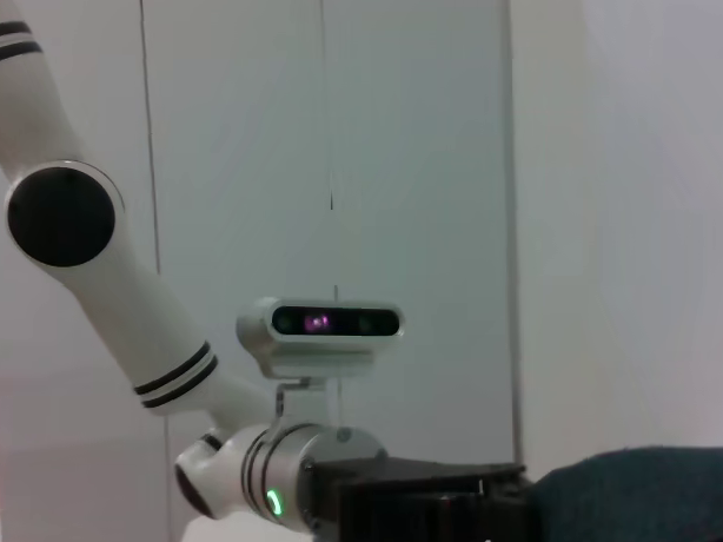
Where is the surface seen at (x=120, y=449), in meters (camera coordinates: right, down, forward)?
(-0.518, 0.385, 1.555)

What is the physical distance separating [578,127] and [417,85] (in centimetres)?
42.1

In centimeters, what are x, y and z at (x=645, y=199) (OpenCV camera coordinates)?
(35.1, -8.8, 88.2)

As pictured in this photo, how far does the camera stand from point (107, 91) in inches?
56.81

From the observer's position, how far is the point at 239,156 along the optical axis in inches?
56.60

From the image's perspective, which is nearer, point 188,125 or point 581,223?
point 581,223

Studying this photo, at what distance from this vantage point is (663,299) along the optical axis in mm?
861

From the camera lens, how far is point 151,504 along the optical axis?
5.151 feet

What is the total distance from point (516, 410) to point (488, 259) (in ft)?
1.039

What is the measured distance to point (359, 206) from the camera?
1.434m

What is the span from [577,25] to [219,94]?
2.304 ft

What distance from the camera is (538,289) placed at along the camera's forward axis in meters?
1.312

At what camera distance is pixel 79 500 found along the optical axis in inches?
61.84

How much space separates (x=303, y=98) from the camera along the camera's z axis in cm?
142.3

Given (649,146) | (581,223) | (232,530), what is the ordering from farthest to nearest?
(581,223), (649,146), (232,530)

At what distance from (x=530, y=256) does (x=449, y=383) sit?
317 millimetres

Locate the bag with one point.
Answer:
(632, 502)

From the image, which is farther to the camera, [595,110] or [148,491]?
[148,491]
